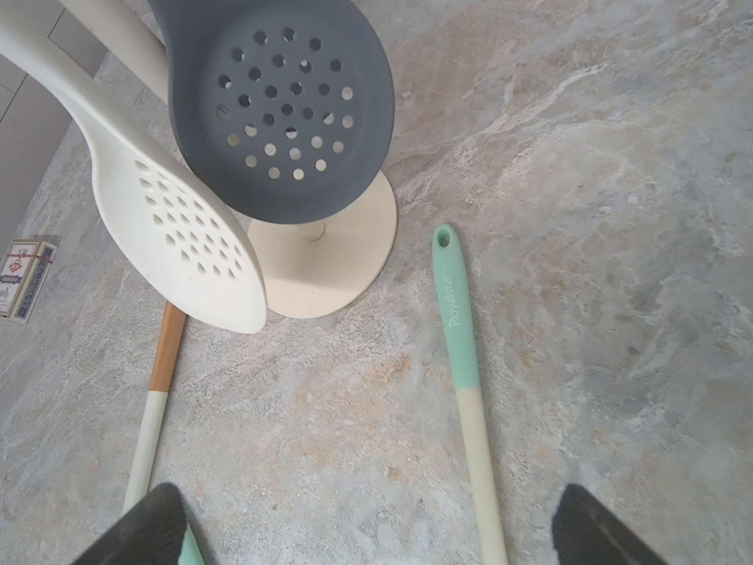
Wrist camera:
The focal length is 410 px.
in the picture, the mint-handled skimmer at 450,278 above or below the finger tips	above
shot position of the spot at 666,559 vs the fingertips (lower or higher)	lower
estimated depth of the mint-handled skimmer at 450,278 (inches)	11
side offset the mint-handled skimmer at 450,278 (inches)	right: 2
